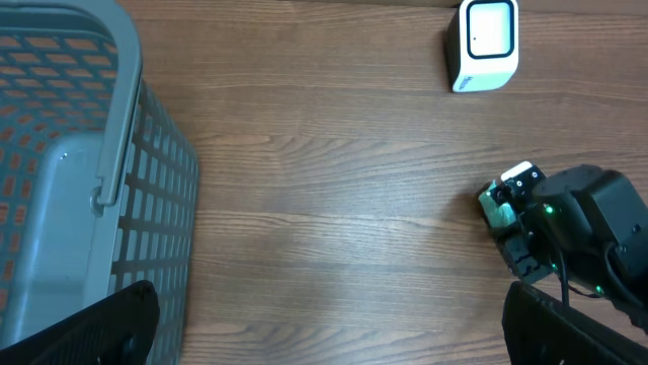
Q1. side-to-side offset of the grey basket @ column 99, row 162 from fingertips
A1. left: 15.4 cm

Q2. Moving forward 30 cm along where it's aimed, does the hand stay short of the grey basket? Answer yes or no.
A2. no

